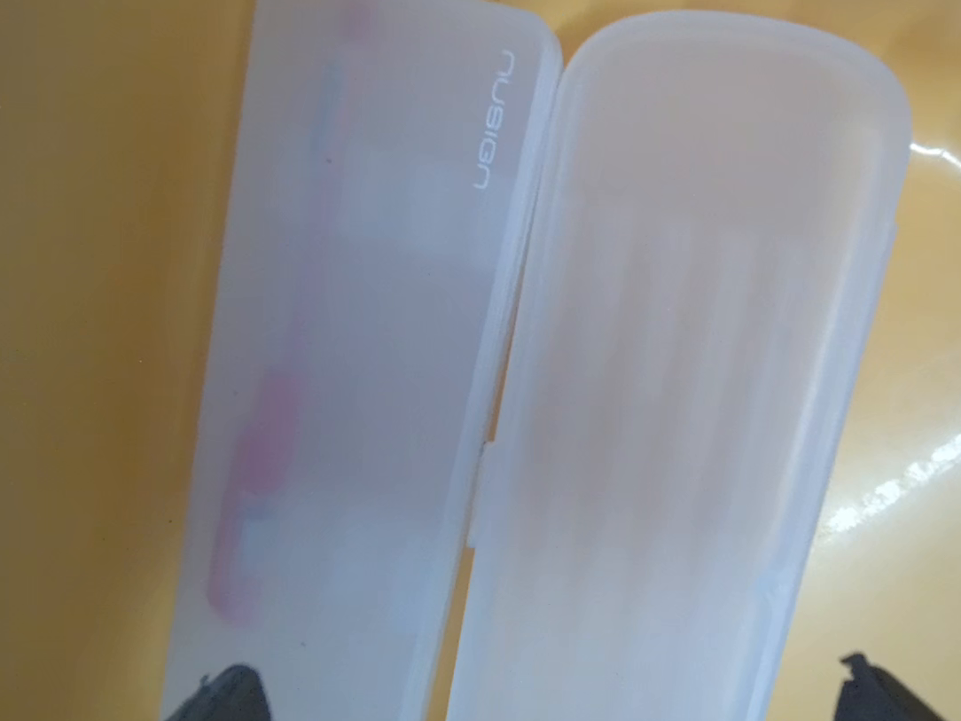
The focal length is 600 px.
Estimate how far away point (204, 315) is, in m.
0.153
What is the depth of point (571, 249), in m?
0.133
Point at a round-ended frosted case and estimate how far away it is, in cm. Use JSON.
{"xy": [683, 410], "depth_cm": 13.5}
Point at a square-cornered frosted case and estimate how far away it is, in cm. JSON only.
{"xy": [362, 392], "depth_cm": 14.6}
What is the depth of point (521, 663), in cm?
14.8
